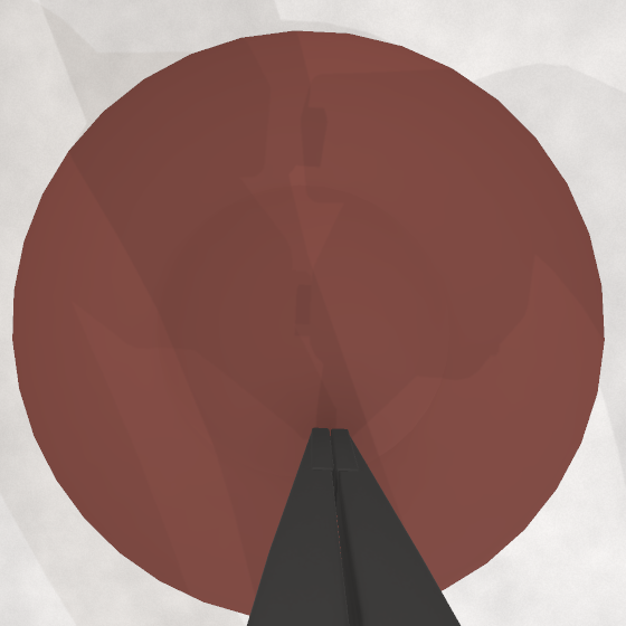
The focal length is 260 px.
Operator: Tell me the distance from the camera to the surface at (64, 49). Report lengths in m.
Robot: Around 0.131 metres.
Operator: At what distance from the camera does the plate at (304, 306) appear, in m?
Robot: The camera is 0.128 metres from the plate at (304, 306).
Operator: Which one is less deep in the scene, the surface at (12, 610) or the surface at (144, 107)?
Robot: Going with the surface at (144, 107).
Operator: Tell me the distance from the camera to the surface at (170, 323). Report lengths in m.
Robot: About 0.131 metres from the camera.
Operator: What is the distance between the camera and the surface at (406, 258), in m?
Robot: Estimated at 0.126 metres.
